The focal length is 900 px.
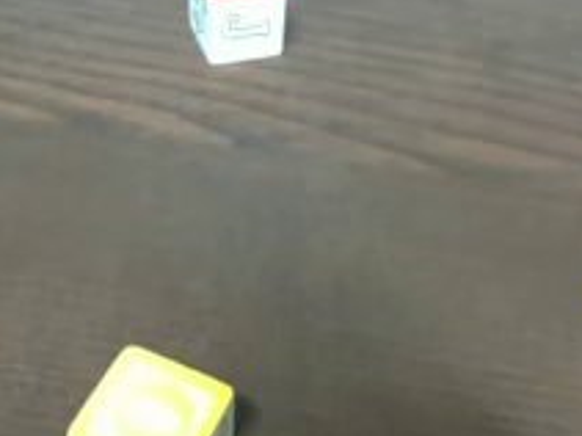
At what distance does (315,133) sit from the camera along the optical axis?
0.324 metres

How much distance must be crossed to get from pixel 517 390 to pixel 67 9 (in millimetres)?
230

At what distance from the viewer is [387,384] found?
25.4 centimetres

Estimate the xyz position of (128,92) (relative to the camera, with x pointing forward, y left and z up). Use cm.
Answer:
(33.1, 5.9, 4.6)

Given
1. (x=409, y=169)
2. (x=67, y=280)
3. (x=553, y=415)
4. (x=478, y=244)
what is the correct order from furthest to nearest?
1. (x=409, y=169)
2. (x=478, y=244)
3. (x=67, y=280)
4. (x=553, y=415)

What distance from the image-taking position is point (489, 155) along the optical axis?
0.322 meters

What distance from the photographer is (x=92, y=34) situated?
35.3 cm

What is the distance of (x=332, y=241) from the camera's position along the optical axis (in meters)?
0.290

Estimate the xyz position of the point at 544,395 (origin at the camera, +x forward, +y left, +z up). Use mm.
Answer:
(255, -73, -51)

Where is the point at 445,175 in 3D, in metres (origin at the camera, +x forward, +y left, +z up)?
(0.314, -0.054, 0.015)

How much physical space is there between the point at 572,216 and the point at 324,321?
0.099 m

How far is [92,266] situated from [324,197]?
0.080 metres

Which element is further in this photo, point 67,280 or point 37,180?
point 37,180

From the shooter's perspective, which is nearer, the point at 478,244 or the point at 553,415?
the point at 553,415

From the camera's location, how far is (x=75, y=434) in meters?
0.205

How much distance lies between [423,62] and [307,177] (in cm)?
8.4

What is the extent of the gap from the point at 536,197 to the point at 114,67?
0.162 m

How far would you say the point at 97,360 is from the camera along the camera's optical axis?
253mm

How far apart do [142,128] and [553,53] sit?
0.171 metres

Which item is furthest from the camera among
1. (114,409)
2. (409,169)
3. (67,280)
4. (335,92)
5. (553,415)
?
(335,92)

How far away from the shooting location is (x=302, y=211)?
0.298 m

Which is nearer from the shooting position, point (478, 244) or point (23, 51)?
point (478, 244)

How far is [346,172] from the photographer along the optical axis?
31.1 centimetres
